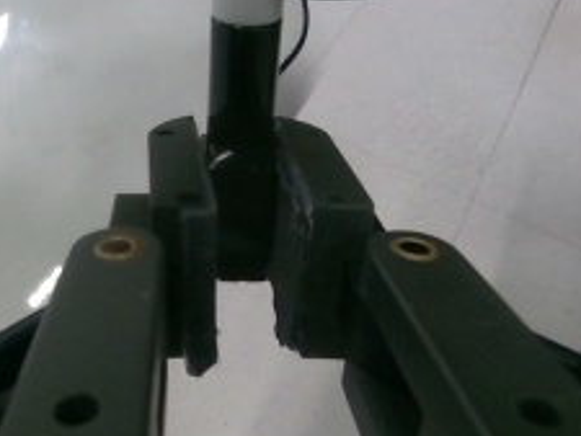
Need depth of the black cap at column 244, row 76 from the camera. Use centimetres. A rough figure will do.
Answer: 10 centimetres
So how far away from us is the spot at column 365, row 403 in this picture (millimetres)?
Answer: 84 millimetres
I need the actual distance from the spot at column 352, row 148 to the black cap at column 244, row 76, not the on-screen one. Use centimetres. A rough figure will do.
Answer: 17 centimetres
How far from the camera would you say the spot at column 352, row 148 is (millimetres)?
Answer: 264 millimetres
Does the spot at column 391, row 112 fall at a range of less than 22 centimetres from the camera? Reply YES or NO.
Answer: NO
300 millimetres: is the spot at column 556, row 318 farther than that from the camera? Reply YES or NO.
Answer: NO
